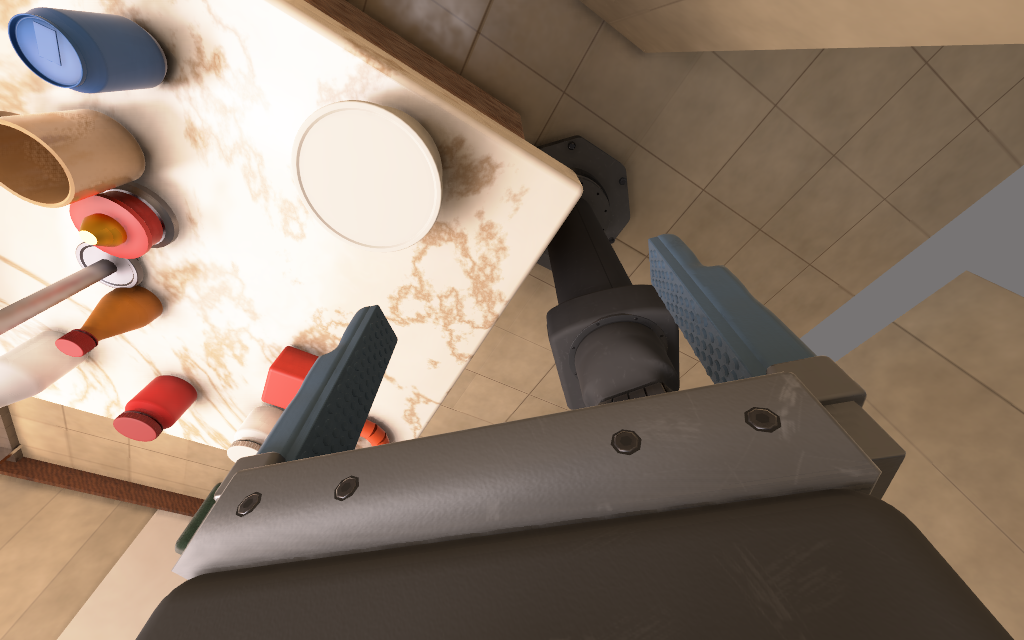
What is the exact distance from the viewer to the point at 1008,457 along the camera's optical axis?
4.050 ft

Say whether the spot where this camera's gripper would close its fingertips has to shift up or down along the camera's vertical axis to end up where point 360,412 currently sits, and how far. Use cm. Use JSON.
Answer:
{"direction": "down", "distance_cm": 4.3}

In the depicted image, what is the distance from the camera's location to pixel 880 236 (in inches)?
56.49

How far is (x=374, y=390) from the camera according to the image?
0.454ft

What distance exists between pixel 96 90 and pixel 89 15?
56mm

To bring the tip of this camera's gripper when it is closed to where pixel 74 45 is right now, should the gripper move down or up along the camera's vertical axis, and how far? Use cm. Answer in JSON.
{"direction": "up", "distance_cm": 19.7}

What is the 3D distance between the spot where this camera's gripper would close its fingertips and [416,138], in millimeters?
249

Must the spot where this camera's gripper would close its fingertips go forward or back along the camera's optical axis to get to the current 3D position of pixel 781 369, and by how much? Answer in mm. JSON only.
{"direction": "back", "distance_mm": 78}

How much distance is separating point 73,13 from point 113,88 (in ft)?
0.16

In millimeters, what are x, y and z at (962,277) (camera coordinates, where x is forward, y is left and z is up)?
(1522, -1843, 174)

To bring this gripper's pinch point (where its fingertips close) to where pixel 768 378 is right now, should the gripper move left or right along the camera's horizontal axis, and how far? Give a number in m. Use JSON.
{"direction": "right", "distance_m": 0.043}

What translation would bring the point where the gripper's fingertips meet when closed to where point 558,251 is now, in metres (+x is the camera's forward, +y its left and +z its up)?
(0.793, -0.118, 0.163)

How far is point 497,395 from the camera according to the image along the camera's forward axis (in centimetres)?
193.4

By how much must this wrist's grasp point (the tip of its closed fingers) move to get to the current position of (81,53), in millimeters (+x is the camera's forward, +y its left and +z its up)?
(133, 332, 194)

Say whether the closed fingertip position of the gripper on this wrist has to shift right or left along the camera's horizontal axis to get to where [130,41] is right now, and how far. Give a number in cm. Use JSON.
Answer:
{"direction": "left", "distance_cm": 32.9}

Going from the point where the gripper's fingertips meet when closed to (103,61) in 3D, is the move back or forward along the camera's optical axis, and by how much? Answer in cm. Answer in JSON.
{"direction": "forward", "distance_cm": 14.5}

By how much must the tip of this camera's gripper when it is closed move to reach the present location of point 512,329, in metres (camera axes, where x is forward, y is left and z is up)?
(1.533, -0.002, -0.054)

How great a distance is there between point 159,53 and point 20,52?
0.291 ft

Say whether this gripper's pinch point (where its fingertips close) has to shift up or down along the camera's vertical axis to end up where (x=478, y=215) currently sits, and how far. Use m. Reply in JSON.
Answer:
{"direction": "up", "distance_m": 0.115}

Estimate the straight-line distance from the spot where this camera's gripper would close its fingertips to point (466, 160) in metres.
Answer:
0.31
